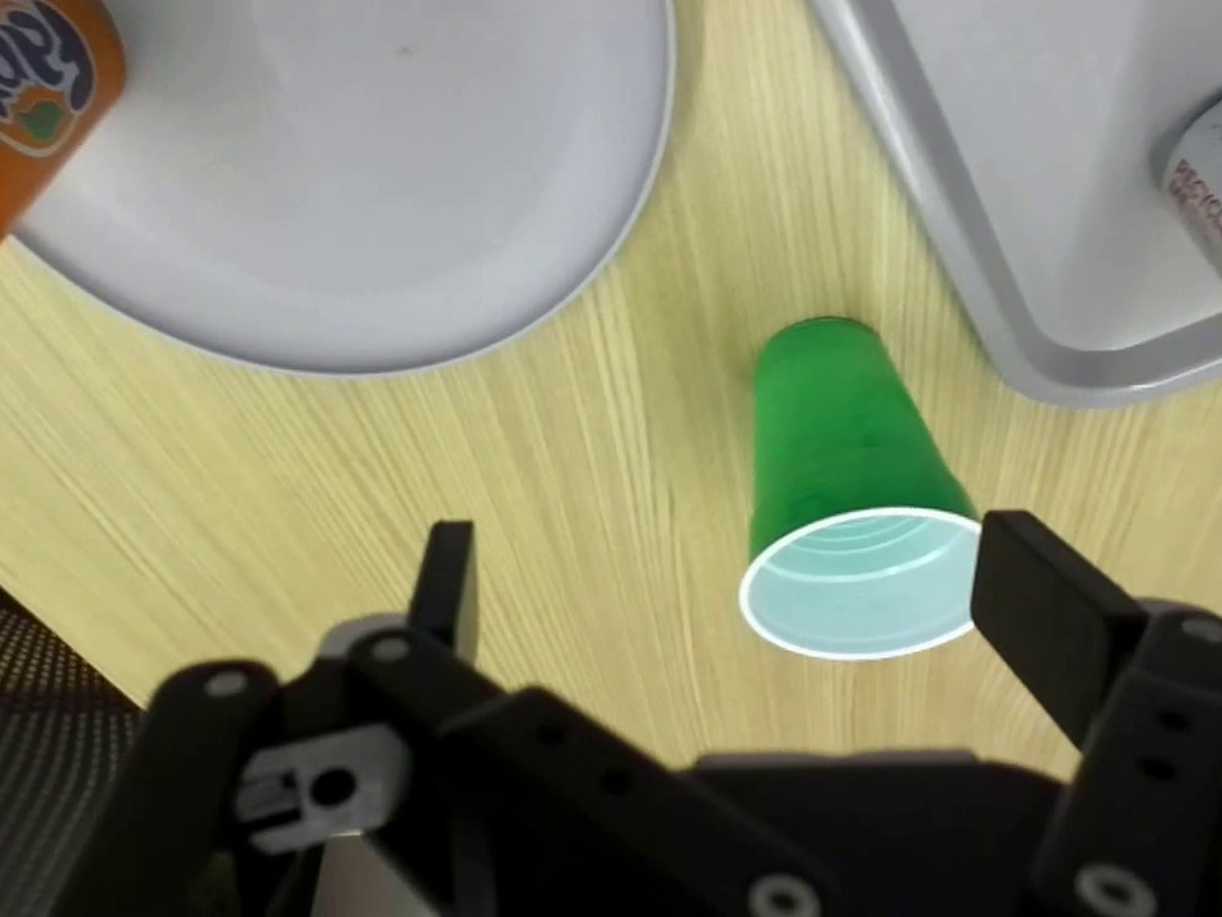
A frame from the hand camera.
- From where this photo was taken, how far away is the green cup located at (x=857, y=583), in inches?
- 14.8 inches.
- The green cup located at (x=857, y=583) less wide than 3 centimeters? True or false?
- False.
